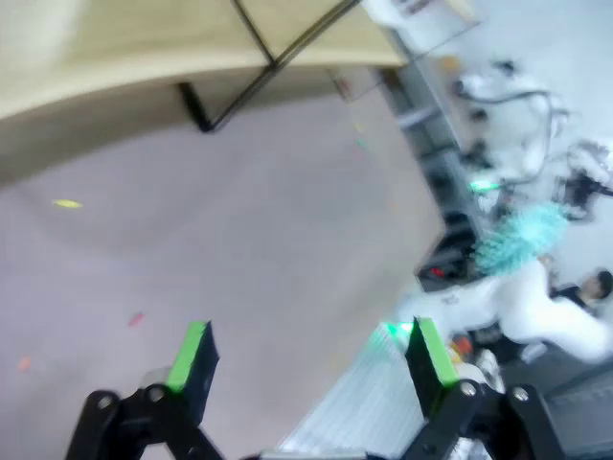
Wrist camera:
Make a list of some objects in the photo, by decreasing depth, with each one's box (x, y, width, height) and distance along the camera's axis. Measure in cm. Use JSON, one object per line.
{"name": "black metal wire rack", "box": [177, 0, 183, 133], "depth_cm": 47.6}
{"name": "teal spiky duster", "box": [474, 203, 93, 72], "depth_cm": 44.9}

